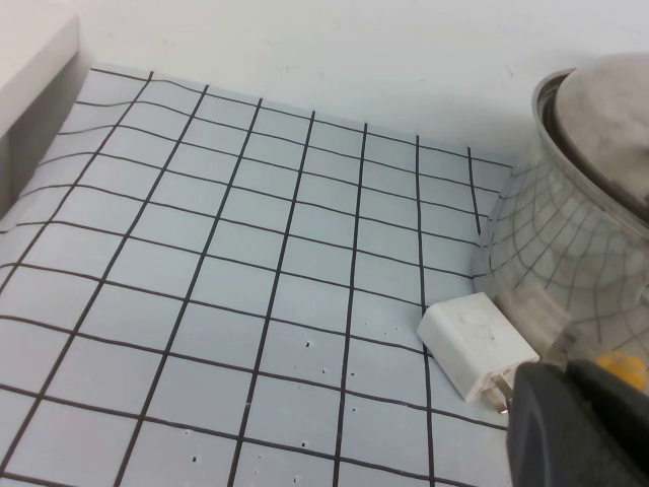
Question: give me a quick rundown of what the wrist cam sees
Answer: A white surface with a grid of black lines fills most of the view, with a pale wall behind it. On the right there's a shiny metal container that reflects the grid, with a small white block with metal prongs next to it. A dark gripper part shows in the lower right corner, near a bit of yellow-orange.

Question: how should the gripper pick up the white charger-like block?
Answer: Grip it gently across its two long sides, keeping clear of the metal prongs and the shiny container beside it.

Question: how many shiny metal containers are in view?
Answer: There is one, at the right edge.

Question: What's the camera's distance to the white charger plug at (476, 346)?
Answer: Roughly 350mm

